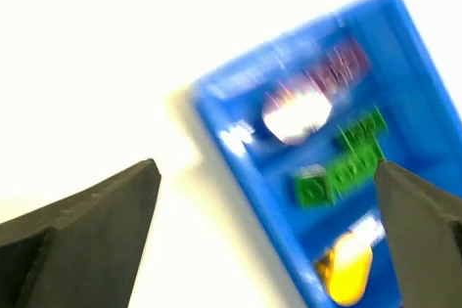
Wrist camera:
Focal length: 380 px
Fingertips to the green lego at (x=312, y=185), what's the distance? 22.2 centimetres
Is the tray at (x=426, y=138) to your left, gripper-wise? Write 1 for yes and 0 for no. 0
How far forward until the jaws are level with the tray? 15.1 centimetres
